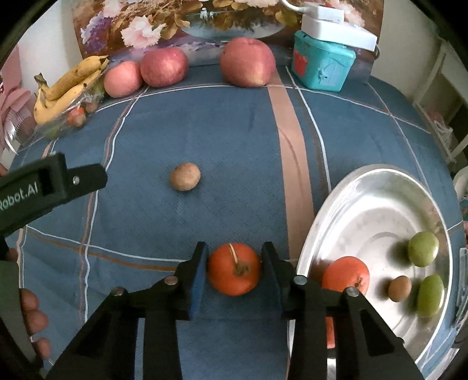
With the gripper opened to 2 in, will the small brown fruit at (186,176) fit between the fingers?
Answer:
Yes
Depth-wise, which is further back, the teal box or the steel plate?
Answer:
The teal box
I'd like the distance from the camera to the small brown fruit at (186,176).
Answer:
Approx. 5.4 in
